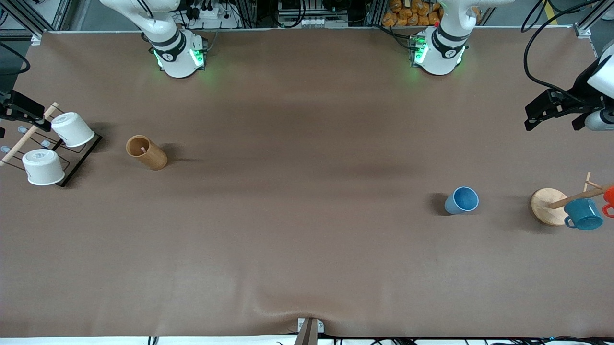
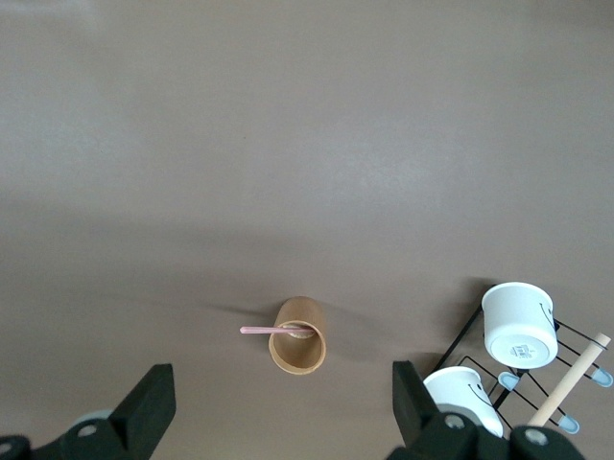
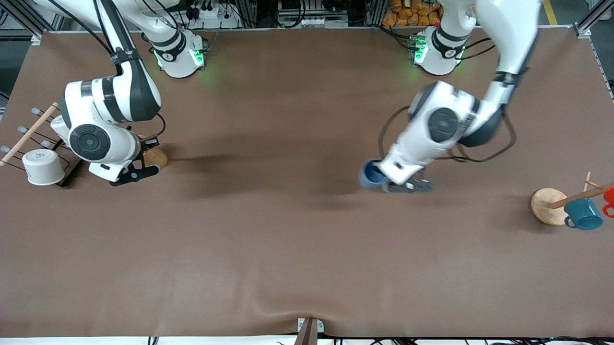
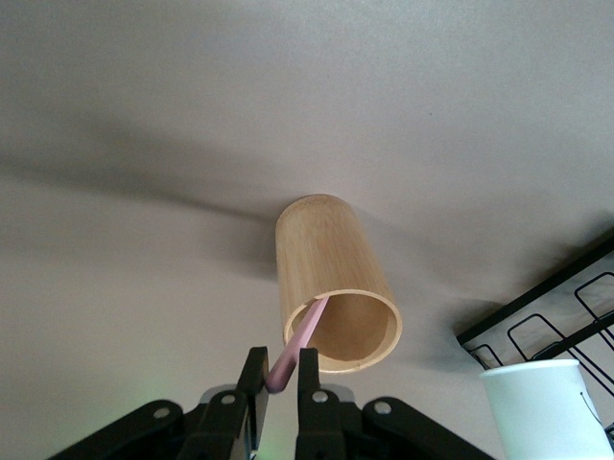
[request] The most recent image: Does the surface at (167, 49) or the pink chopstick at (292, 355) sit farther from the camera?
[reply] The surface at (167, 49)
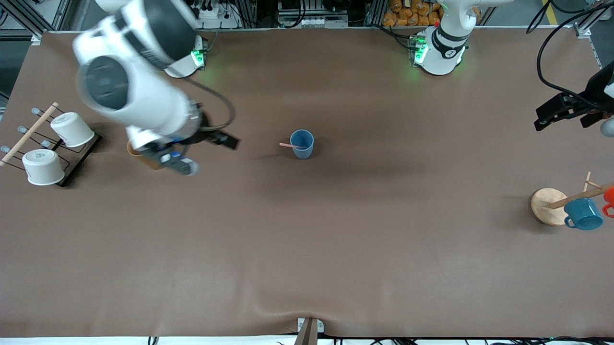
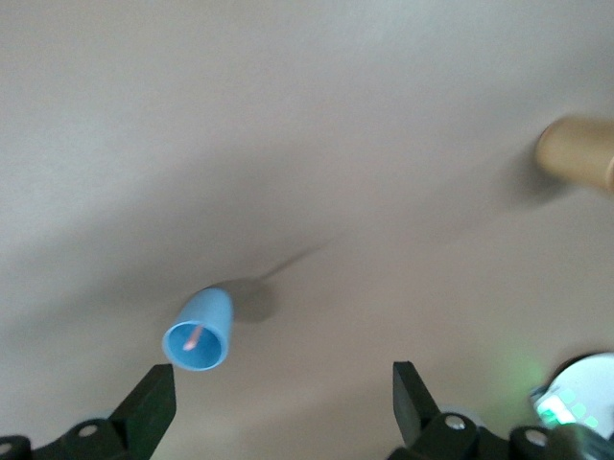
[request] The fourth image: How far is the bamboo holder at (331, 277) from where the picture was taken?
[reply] 0.232 m
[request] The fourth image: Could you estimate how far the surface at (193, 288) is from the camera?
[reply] 0.370 m
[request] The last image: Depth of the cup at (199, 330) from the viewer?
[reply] 0.461 m
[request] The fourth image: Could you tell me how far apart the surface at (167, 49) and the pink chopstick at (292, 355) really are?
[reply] 0.220 m
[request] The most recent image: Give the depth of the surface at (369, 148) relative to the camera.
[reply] 0.481 m
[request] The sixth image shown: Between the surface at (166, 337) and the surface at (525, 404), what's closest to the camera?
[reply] The surface at (166, 337)
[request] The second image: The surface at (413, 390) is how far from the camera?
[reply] 0.122 m
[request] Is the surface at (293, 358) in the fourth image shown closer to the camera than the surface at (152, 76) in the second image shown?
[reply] Yes
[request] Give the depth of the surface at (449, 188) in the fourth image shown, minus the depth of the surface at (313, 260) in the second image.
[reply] -0.298 m
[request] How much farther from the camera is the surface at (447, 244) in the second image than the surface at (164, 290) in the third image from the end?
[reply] 0.260 m
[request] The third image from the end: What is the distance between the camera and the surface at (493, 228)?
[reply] 0.370 m
